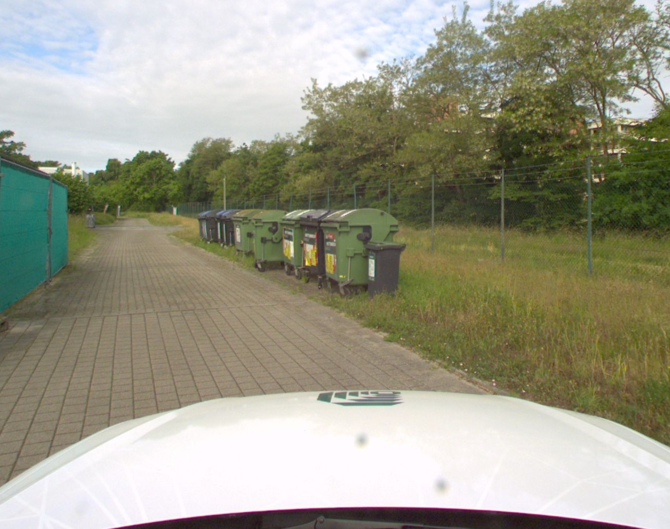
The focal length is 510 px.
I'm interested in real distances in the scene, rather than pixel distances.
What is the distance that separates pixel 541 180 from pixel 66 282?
2205 cm

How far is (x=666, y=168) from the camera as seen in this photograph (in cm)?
2024

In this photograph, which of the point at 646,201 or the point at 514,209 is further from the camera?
the point at 514,209

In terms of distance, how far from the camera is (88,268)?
1261 cm

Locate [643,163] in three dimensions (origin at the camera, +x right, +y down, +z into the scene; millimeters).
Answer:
(13565, -4349, 21497)

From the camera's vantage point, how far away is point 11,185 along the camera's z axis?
21.6ft

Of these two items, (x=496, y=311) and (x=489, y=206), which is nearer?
(x=496, y=311)

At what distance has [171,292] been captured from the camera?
8803 millimetres

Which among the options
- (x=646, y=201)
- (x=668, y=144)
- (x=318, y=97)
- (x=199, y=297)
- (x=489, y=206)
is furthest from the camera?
(x=318, y=97)

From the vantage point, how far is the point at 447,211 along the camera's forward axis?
35622mm

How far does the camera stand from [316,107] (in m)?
51.1

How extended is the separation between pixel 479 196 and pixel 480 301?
89.3 feet

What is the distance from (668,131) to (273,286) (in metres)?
17.4

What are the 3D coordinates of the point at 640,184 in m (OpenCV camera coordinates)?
(13.14, -3.39, 21.17)

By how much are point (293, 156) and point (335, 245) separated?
69.9m

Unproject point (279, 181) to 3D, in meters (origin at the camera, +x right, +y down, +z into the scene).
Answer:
(-8.22, -12.57, 76.42)

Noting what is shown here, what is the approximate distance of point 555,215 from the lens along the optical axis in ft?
88.4

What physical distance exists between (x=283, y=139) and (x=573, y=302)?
234ft

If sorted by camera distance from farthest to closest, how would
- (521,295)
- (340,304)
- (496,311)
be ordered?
(340,304) → (521,295) → (496,311)

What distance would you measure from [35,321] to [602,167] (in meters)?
23.2

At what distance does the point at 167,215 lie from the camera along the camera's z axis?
217ft

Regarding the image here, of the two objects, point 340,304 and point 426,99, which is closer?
point 340,304

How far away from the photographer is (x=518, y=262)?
12.2m
